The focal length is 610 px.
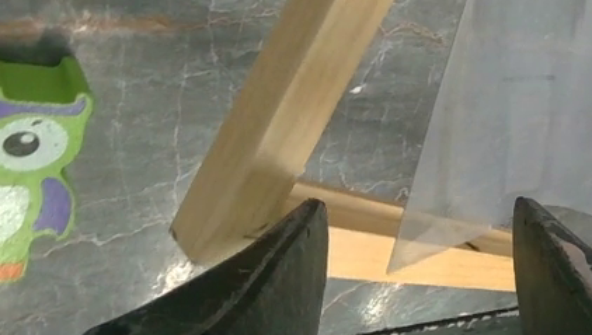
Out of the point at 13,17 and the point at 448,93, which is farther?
the point at 448,93

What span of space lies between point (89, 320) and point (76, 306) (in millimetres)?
11

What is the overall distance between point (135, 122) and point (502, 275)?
0.145 meters

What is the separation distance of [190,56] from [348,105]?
0.071m

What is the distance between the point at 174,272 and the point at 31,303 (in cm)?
5.0

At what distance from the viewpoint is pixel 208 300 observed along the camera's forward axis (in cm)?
8.9

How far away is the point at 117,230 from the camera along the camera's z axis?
0.764ft

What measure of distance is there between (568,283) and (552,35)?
0.219 metres

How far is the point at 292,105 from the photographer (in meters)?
0.135

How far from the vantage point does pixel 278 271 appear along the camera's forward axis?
0.325 feet

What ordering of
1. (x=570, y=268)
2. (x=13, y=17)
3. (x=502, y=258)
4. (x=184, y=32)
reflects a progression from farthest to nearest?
(x=502, y=258), (x=184, y=32), (x=13, y=17), (x=570, y=268)

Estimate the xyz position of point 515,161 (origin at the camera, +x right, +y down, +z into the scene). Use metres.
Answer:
(0.118, -0.003, 0.312)

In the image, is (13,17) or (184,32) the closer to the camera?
(13,17)

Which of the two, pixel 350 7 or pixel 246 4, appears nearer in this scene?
pixel 350 7

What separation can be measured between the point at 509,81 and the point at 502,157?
4.6 centimetres

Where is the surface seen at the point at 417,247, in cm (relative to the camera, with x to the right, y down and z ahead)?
(4.0, 2.6, 19.5)

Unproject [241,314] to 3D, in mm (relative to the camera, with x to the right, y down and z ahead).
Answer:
(-6, 19, 83)

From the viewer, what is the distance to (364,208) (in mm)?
184

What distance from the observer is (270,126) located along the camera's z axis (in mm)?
135

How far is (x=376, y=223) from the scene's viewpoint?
18.4cm

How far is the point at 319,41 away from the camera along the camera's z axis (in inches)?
5.08

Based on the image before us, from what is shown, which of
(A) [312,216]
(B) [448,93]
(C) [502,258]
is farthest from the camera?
(B) [448,93]

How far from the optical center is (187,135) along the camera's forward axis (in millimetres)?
218
